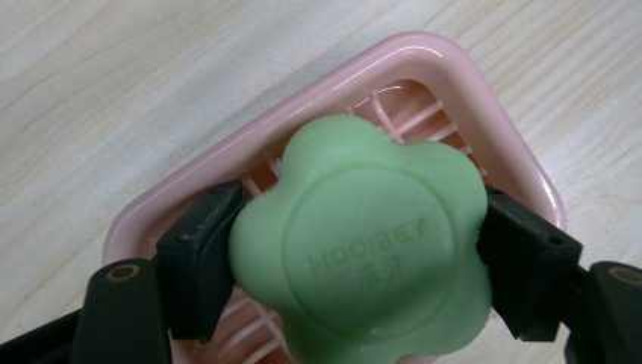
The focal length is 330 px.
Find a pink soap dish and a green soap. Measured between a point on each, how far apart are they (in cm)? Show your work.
Pink soap dish: at (411, 85), depth ≈ 11.5 cm
Green soap: at (353, 254), depth ≈ 6.9 cm
Offset across the image ≈ 5.5 cm
Depth offset = 11.5 − 6.9 = 4.6 cm
Distance = √(offset across the image² + depth offset²) = √(5.5² + 4.6²) = 7.2 cm
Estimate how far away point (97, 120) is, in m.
0.12
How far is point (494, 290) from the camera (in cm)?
7.8
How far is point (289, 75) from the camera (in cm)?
12.5
